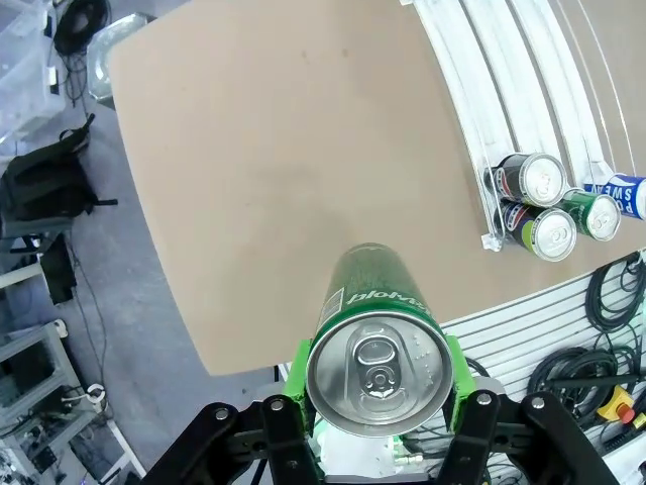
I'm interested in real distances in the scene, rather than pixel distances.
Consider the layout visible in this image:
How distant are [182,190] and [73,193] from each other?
4.176 ft

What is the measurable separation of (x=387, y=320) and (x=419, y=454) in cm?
73.3

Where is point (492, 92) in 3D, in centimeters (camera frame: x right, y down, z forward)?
(23.2, -20.9, 43.1)

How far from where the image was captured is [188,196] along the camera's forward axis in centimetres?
52.2

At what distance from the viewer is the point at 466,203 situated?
474mm

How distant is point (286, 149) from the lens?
0.489 m

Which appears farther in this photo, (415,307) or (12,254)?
(12,254)

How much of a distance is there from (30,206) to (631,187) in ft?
6.035

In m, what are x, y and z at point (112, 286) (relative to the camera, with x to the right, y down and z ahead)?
(-1.041, 0.200, 1.605)

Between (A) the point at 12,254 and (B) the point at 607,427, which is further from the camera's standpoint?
(A) the point at 12,254

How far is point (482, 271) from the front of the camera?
49.0cm

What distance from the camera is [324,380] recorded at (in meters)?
0.112

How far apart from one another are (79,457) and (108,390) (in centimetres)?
100.0

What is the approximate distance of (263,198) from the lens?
0.508 meters

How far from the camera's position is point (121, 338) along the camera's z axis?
1664 millimetres

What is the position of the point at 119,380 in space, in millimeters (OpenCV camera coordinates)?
(-1130, 748, 1728)

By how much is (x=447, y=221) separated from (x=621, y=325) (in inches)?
21.38

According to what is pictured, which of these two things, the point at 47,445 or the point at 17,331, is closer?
the point at 47,445

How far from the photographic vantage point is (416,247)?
495mm

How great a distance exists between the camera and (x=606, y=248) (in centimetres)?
45.4

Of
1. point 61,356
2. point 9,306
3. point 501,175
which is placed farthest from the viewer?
point 9,306

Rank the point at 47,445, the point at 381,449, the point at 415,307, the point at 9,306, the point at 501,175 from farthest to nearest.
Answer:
1. the point at 9,306
2. the point at 47,445
3. the point at 381,449
4. the point at 501,175
5. the point at 415,307

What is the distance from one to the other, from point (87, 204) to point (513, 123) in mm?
1717
